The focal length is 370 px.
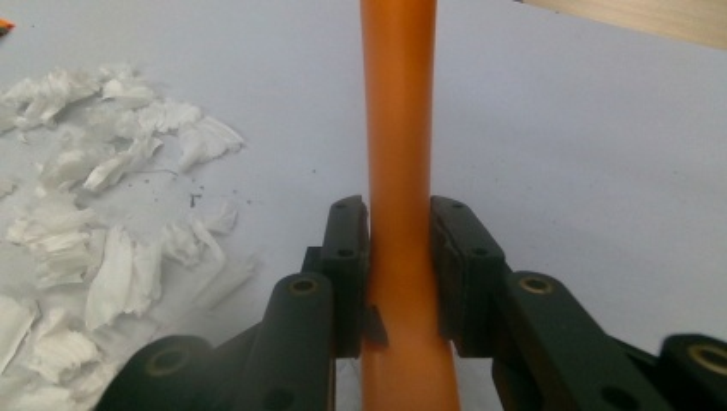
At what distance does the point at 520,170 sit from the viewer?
7.41 inches

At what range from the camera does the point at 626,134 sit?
0.641ft

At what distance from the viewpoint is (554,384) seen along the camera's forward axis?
5.0 cm

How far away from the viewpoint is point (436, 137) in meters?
0.20

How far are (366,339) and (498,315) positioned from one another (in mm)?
30

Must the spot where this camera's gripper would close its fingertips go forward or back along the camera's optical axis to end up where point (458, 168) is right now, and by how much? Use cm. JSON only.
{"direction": "forward", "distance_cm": 7.8}

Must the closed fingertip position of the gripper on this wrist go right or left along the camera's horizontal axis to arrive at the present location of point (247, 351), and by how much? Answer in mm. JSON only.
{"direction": "left", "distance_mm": 29}

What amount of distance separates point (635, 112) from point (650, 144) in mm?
22

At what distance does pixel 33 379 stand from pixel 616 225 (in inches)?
10.29

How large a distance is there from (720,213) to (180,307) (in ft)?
0.82

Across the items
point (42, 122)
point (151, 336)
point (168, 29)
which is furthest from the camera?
point (168, 29)

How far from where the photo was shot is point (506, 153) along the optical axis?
0.19m

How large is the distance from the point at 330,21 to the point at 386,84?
193 millimetres

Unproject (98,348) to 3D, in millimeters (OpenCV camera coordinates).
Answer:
(-112, 61, 157)

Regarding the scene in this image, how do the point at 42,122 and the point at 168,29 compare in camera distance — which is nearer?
the point at 42,122

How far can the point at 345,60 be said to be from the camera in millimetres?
233

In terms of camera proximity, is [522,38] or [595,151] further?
[522,38]

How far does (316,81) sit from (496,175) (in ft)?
0.39

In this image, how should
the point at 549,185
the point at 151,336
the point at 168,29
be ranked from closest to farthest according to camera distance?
the point at 151,336 → the point at 549,185 → the point at 168,29

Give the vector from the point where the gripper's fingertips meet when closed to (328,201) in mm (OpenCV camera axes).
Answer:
(-26, -8, 73)

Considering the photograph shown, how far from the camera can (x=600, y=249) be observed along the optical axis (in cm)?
16.6

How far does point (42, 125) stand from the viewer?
0.22 meters

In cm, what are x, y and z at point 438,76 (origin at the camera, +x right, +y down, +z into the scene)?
(4.5, -7.7, 22.3)

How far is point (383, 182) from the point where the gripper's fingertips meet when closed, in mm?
25

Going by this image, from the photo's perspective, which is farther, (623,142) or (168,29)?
(168,29)

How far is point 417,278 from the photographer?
0.287 feet

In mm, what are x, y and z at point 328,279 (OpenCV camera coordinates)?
(-7, 15, 73)
